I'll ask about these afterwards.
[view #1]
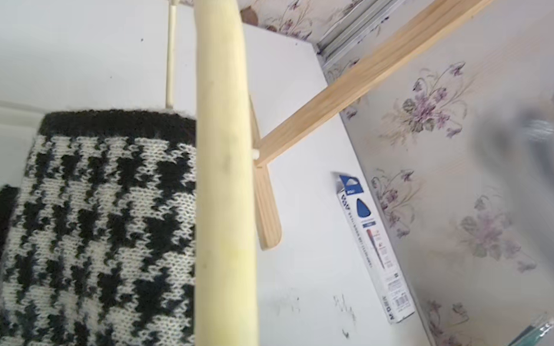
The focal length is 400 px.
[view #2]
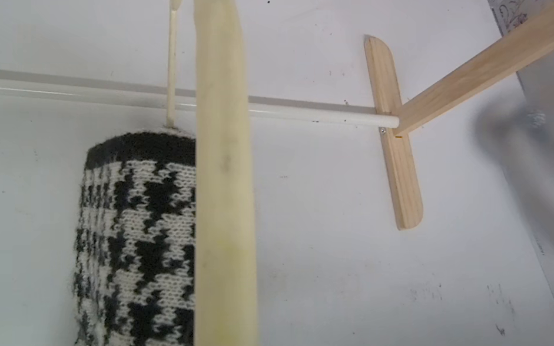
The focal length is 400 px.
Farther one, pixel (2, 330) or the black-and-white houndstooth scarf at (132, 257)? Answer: pixel (2, 330)
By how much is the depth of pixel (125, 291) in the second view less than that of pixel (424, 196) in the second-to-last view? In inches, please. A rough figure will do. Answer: 22
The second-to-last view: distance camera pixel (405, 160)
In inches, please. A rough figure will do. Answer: 29
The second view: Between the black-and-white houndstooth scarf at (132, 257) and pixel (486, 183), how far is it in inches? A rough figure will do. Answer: 19
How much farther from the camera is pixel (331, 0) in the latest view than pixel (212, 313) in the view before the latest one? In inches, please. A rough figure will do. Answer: 18
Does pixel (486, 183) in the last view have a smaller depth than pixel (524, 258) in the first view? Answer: yes
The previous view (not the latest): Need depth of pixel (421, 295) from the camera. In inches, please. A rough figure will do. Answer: 29
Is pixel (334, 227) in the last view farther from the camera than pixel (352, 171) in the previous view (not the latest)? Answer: no
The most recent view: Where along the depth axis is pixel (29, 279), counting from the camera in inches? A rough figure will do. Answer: 12
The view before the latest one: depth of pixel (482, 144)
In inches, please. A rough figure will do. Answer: 26
